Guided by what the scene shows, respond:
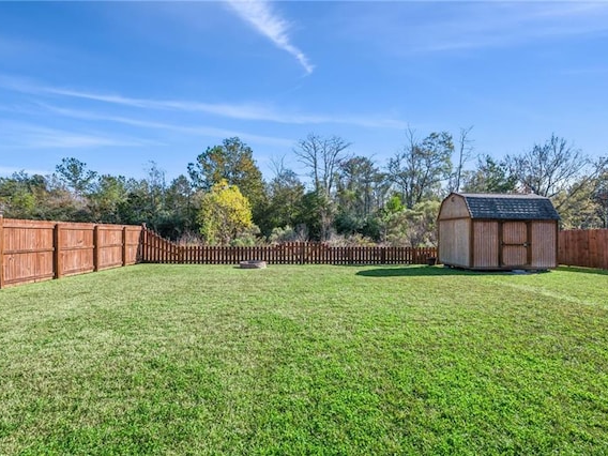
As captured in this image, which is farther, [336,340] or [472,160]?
[472,160]

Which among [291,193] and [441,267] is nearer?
[441,267]

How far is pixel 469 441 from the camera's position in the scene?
2.11 metres

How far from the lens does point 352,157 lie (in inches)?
1163

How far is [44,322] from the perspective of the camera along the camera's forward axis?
4.84 m

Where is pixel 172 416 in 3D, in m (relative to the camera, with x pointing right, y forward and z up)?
(-0.87, 2.43, -1.26)

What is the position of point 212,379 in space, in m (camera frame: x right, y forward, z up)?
(-0.75, 3.00, -1.25)

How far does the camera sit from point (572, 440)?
6.96 ft

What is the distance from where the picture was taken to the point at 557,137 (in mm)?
24351

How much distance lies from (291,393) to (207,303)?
3.62m

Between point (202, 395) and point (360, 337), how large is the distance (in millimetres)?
1926

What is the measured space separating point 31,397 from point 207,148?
28606mm

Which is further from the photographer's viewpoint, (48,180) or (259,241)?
(48,180)

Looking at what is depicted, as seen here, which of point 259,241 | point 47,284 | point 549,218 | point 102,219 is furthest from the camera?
point 102,219

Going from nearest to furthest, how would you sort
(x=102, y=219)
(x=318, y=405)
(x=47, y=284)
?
(x=318, y=405)
(x=47, y=284)
(x=102, y=219)

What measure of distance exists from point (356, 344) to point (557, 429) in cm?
190

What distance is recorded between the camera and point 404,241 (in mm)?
18955

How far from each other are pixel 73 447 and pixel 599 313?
646cm

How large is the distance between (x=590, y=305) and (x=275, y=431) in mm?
5975

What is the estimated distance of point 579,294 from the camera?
676cm

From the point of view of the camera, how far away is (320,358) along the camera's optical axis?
11.3 ft

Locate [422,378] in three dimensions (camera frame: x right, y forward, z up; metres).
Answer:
(0.98, 2.96, -1.24)

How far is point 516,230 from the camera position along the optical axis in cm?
1162
